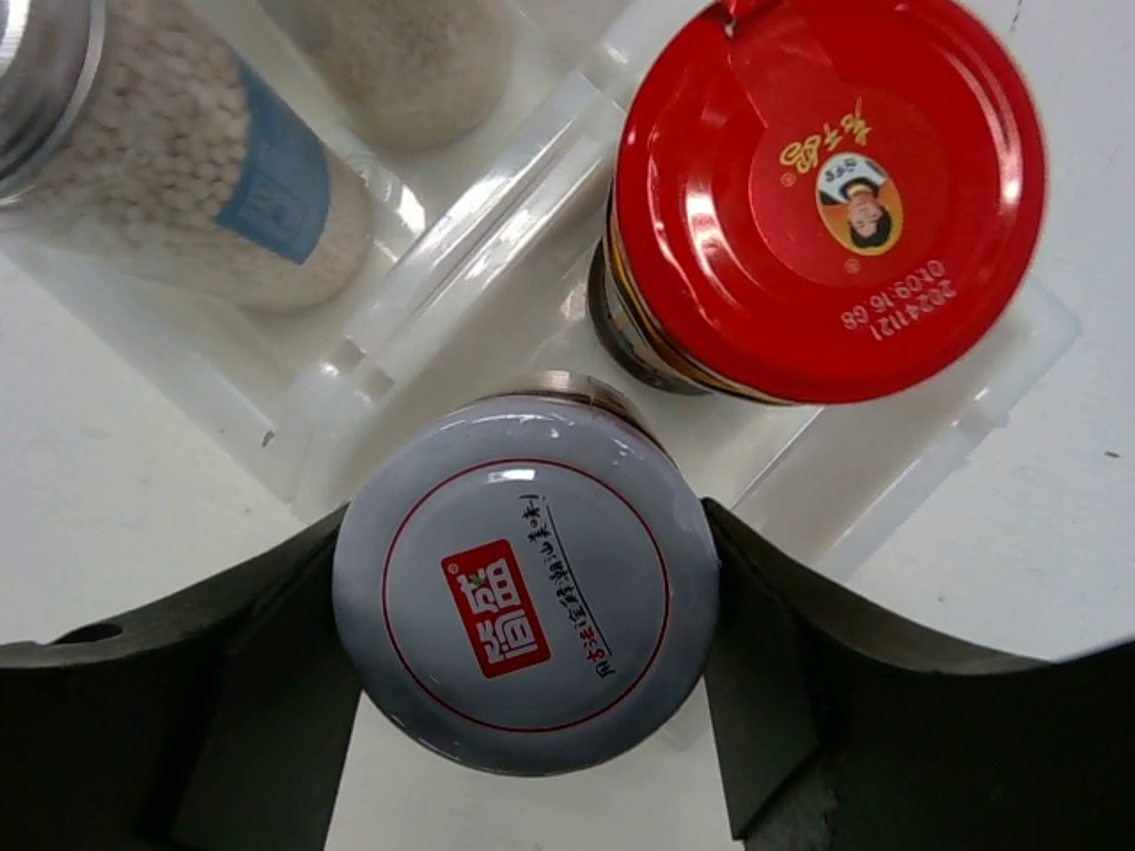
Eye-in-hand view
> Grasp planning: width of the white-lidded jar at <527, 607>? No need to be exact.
around 6 cm
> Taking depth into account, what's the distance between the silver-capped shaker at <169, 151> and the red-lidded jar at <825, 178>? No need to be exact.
around 11 cm
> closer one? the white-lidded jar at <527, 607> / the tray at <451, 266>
the white-lidded jar
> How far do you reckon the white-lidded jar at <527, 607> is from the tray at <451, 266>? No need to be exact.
around 9 cm
